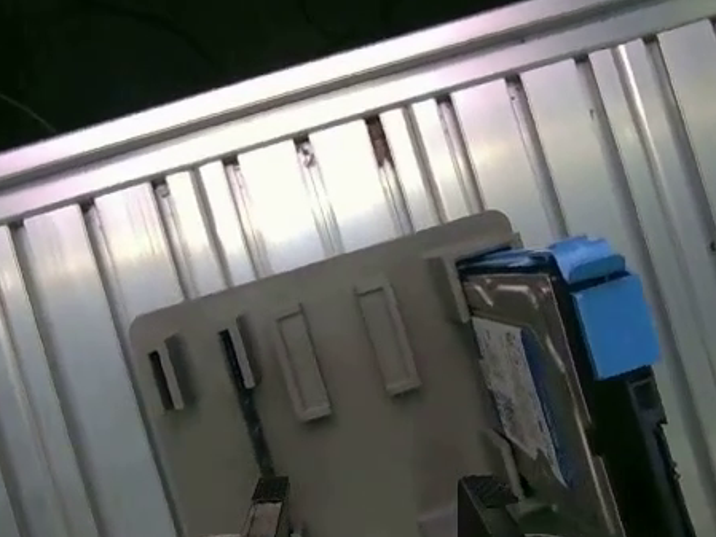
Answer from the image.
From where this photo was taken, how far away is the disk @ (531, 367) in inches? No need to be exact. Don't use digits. Nine inches
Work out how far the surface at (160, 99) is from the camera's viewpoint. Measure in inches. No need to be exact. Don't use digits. Forty-five inches
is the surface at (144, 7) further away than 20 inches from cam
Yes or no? Yes
